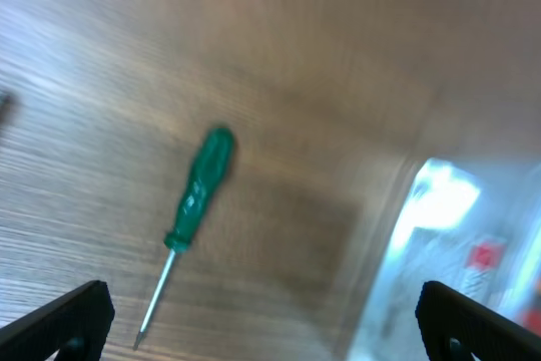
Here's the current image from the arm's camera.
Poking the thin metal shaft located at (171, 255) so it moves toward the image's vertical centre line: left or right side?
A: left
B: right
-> A
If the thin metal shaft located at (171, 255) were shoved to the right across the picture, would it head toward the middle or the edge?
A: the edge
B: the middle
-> B
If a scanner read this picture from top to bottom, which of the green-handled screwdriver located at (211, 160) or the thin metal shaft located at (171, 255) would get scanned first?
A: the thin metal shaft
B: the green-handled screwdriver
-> B
